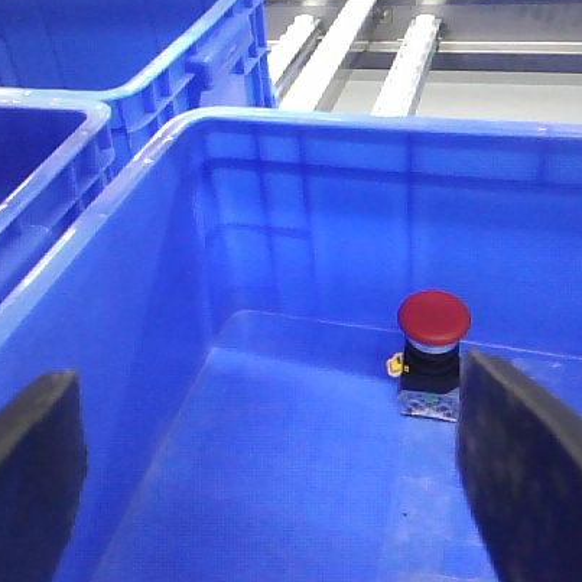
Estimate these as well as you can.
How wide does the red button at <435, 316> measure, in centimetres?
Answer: 3.7 cm
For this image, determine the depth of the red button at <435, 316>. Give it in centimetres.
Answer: 37.5 cm
